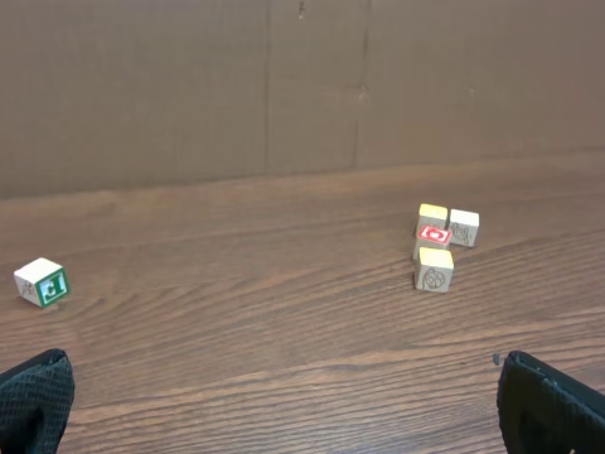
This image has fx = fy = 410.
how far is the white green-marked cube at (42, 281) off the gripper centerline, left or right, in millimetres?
left: 207
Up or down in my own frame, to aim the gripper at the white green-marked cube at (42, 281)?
down
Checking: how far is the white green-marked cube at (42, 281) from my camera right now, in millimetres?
354
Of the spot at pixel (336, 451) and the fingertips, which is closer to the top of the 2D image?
the fingertips
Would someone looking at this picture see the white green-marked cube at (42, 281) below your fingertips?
no
